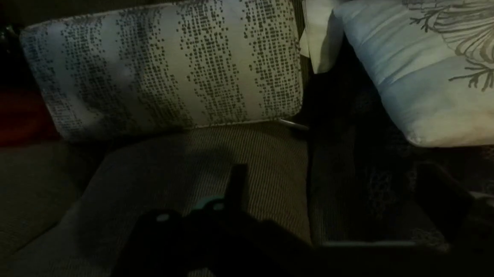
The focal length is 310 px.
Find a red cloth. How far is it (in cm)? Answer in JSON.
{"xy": [27, 127], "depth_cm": 78.3}
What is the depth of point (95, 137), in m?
0.713
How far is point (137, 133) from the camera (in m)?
0.692
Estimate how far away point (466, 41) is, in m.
0.420
